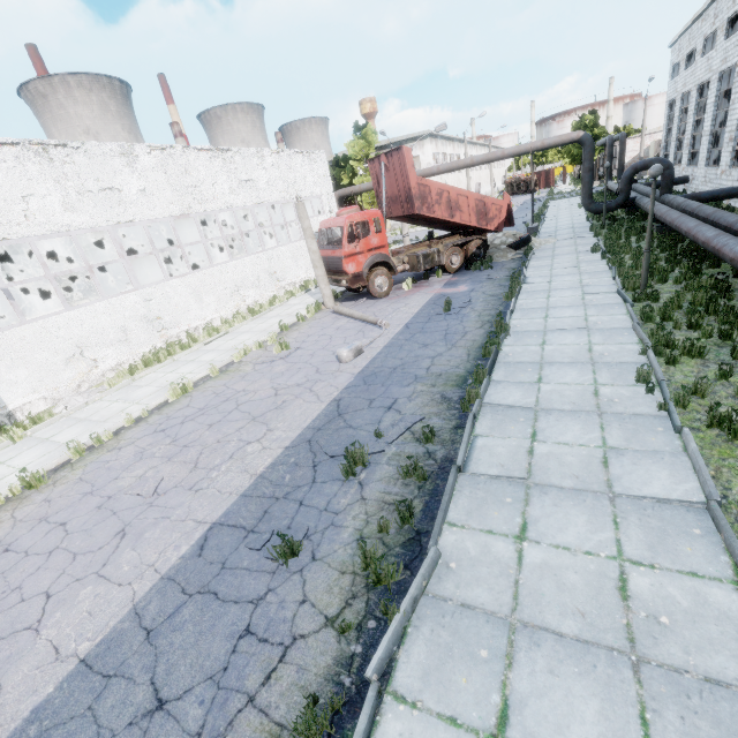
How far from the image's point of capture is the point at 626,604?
11.9 feet

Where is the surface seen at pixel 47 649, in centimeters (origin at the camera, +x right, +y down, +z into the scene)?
(-386, 337, 443)

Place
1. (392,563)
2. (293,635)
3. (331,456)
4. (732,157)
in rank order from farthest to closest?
(732,157)
(331,456)
(392,563)
(293,635)

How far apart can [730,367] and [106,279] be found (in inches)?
1080

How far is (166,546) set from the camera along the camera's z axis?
5.58 metres

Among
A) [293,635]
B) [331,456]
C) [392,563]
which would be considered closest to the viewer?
[293,635]

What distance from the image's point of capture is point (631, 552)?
13.4 ft

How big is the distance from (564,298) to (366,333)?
21.7 ft

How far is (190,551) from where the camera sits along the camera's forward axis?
17.7 feet

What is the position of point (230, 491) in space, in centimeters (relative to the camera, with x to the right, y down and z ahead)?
(-243, 215, 645)

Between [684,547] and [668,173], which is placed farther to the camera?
[668,173]

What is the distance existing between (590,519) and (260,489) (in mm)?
4957

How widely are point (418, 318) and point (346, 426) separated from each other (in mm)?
6637

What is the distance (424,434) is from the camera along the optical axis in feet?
21.2

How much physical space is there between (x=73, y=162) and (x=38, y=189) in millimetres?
1677

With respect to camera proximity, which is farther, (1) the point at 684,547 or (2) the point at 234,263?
(2) the point at 234,263

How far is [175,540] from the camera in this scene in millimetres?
5652

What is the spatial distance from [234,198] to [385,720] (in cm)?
2123

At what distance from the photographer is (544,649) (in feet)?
11.3

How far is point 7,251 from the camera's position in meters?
25.0

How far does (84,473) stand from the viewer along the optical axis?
26.2 feet

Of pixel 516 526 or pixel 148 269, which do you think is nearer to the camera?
pixel 516 526

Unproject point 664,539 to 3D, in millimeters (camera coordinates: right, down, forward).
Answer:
(3335, 1918, 4160)
